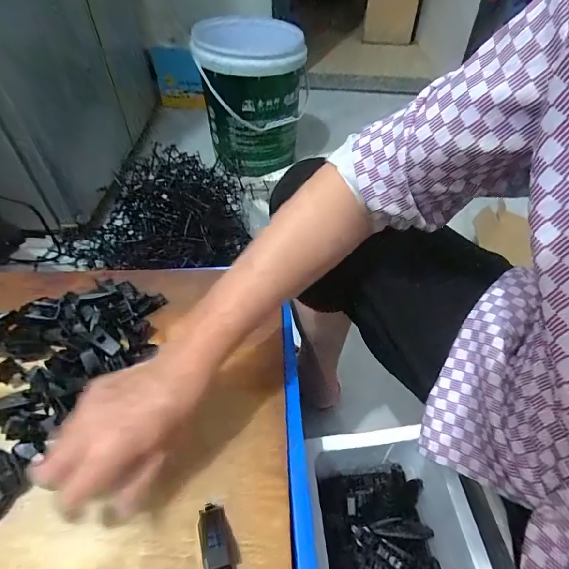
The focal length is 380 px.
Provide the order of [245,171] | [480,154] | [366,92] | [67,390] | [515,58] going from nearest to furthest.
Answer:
[515,58], [480,154], [67,390], [245,171], [366,92]

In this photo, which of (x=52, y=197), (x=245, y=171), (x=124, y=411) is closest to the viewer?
(x=124, y=411)

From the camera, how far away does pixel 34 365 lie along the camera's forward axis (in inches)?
16.28

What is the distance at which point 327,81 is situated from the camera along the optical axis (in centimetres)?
159.2

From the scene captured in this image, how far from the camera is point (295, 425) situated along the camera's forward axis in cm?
38.8

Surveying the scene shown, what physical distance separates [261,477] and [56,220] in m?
0.875

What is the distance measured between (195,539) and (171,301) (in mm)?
257

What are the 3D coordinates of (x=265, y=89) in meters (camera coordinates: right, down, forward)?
(-0.047, -0.504, 0.982)

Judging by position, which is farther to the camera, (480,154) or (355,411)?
(355,411)

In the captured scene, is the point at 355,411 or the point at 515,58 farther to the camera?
the point at 355,411

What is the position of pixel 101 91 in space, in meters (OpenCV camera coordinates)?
(-0.579, -0.619, 1.256)

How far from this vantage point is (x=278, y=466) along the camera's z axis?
0.352m

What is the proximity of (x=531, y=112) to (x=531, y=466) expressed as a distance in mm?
260

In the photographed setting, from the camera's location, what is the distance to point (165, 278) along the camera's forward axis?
0.499m

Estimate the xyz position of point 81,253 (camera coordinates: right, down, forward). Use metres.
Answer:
(-0.485, -0.075, 0.954)

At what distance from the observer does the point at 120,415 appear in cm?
28.5

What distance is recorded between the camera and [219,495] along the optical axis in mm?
335

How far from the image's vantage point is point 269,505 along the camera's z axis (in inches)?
13.03

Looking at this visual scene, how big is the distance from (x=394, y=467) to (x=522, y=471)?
26.9 centimetres

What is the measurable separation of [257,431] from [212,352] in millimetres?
118

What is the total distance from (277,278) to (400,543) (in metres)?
0.410

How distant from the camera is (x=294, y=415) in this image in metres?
0.392

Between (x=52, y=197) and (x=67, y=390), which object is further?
(x=52, y=197)
